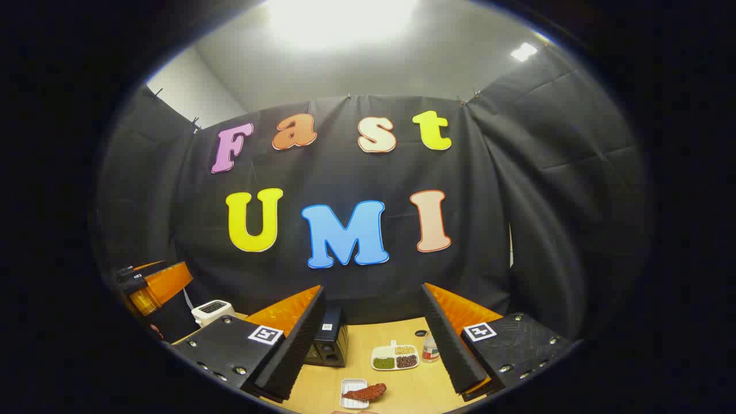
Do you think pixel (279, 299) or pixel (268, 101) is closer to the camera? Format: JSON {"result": "pixel (279, 299)"}
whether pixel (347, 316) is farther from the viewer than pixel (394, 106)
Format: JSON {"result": false}
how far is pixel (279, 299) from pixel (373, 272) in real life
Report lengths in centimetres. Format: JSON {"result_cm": 45.7}
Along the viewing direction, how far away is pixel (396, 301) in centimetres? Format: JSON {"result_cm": 71.9}
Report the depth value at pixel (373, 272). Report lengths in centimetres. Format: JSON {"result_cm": 73.3}
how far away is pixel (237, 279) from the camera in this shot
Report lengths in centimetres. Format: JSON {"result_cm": 65.7}
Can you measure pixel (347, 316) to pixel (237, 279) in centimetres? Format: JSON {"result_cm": 55.9}
